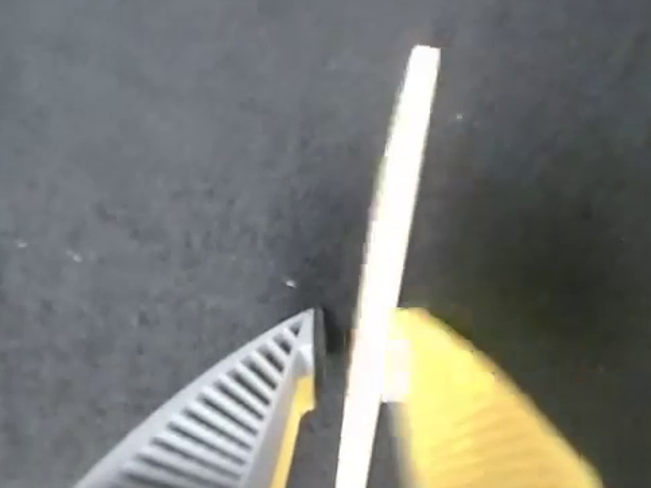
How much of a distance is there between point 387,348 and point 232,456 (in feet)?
0.12

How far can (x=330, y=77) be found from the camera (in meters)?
0.12

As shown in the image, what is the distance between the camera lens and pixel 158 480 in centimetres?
8.8

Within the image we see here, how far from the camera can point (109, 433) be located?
0.517 feet

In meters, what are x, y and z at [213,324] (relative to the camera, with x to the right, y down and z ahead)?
(-0.026, 0.019, 0.146)

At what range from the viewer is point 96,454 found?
160 millimetres

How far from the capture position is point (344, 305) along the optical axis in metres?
0.14

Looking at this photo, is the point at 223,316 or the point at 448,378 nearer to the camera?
the point at 448,378

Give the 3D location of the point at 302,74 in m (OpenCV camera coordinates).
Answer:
(-0.005, -0.034, 0.125)

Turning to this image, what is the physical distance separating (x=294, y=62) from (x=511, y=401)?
0.251 feet

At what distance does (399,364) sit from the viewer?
114mm

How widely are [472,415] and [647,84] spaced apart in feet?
0.24

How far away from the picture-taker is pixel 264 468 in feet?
0.32

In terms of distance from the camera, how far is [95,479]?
8.7cm

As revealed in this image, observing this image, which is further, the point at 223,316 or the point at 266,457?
the point at 223,316

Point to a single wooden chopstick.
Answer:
(399, 177)

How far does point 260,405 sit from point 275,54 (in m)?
0.07
